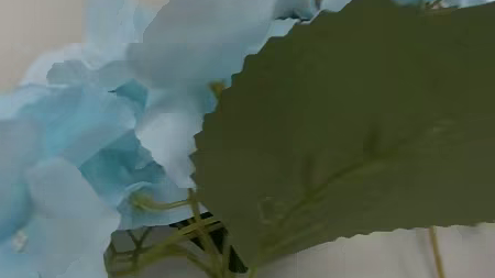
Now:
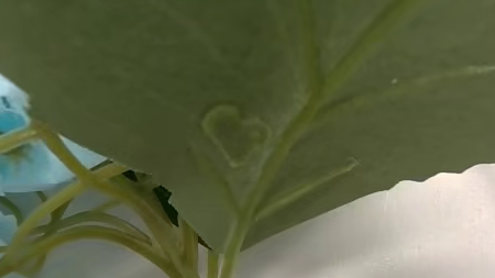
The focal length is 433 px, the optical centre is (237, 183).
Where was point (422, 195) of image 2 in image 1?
[348, 252]
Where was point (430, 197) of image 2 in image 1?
[353, 253]
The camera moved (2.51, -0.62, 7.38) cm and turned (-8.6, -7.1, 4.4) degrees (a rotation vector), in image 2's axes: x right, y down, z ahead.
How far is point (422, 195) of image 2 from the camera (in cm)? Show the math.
In image 1: (348, 252)
Lens distortion: small
Without the rotation = (348, 252) rotated by (8.6, 7.1, -4.4) degrees = (408, 177)
Parallax in y = 177 - 195 = -18 px
Pixels from centre = 177 - 183 = -6 px
Depth = (focal length * move down - pixels from centre * move ahead) / parallax = (433 * (-0.62) - (-6) * 7.38) / (-18) = (-268.46 - (-44.28)) / (-18) = -224.18 / (-18) = 12.5 cm
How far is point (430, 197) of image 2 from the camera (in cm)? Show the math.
In image 1: (353, 253)
Lens distortion: small
Without the rotation = (353, 253) rotated by (8.6, 7.1, -4.4) degrees = (414, 178)
Parallax in y = 178 - 197 = -19 px
Pixels from centre = 178 - 183 = -5 px
Depth = (focal length * move down - pixels from centre * move ahead) / parallax = (433 * (-0.62) - (-5) * 7.38) / (-19) = (-268.46 - (-36.9)) / (-19) = -231.56 / (-19) = 12.2 cm
